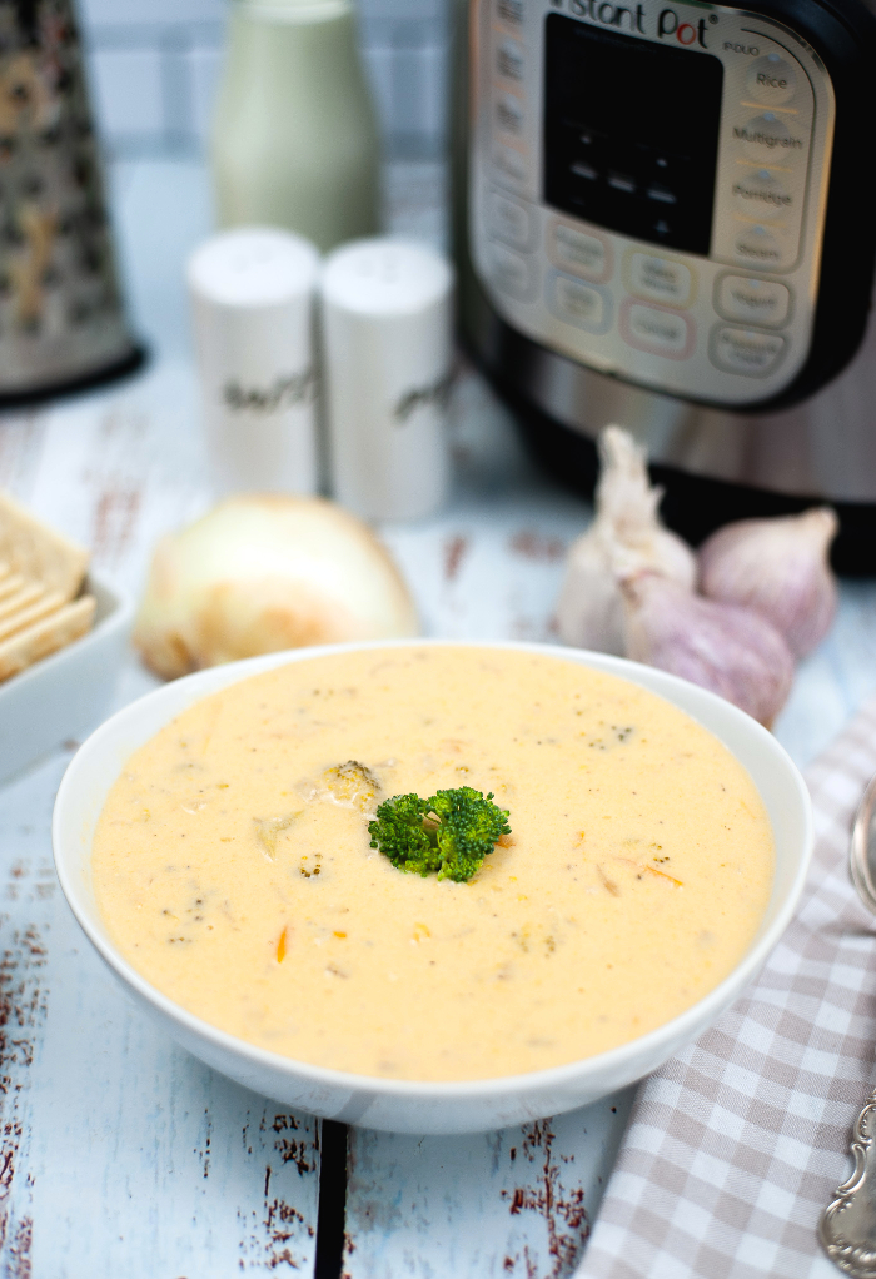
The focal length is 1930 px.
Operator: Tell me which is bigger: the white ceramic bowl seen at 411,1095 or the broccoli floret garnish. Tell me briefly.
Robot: Larger one: the white ceramic bowl.
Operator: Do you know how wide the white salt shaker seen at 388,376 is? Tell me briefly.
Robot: About 4.2 cm across.
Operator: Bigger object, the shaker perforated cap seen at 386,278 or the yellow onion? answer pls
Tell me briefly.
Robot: The yellow onion, by longest dimension.
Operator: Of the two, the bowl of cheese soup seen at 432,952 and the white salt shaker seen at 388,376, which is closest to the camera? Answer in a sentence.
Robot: The closer one is the bowl of cheese soup.
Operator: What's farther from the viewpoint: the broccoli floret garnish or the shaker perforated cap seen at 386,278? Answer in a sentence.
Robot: The shaker perforated cap is more distant.
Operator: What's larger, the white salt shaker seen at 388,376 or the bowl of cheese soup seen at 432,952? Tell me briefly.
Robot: The bowl of cheese soup, I'd say.
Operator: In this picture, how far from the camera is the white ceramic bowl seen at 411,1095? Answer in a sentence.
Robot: The white ceramic bowl seen at 411,1095 sits about 38.8 cm away.
